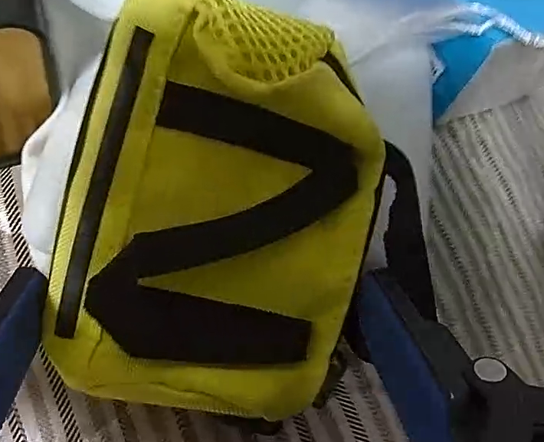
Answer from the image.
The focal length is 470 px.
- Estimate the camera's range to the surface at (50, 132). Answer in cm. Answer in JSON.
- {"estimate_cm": 11.7}
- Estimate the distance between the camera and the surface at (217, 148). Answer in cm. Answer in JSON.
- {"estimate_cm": 10.5}
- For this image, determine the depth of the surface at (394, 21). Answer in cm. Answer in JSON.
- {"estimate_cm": 14.3}
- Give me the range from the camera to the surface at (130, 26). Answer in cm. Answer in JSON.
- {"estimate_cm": 9.8}
